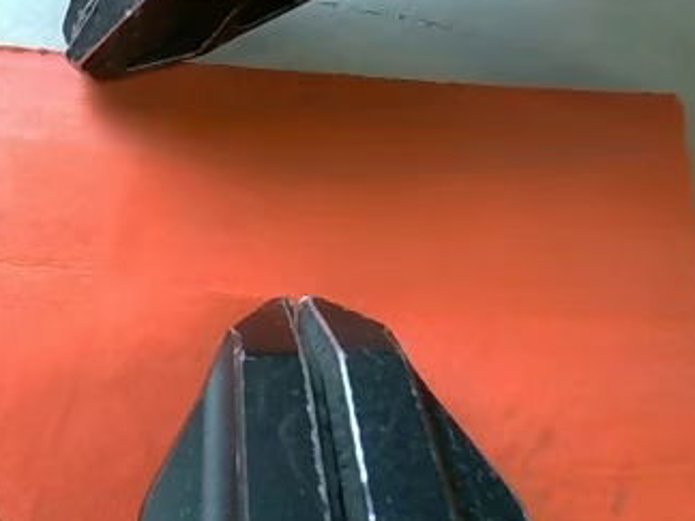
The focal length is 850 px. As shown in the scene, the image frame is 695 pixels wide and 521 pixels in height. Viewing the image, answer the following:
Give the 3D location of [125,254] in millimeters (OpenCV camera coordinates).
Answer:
(-28, -1, 102)

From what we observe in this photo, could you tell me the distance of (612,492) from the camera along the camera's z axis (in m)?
0.093

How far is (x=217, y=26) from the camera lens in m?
0.114

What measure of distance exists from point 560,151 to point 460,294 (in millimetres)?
28

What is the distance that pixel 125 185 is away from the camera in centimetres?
10.7

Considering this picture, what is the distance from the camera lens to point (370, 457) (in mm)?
65

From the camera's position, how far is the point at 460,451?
2.80 inches

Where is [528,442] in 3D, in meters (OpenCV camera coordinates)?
(0.019, 0.020, 0.094)

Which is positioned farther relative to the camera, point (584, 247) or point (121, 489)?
point (584, 247)

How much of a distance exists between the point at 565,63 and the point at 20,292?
0.268 feet

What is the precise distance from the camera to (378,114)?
0.384 ft

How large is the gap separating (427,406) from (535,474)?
2.5 centimetres

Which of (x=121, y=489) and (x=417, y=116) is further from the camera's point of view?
(x=417, y=116)

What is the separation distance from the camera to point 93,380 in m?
0.094

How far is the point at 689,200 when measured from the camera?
0.116 m

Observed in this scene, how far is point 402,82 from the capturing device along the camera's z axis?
12.1 cm

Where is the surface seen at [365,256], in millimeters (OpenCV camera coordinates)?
(2, -1, 107)

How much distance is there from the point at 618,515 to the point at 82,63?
0.085 metres

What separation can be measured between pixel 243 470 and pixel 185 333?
3.9 cm

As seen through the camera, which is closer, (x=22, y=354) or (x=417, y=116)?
(x=22, y=354)
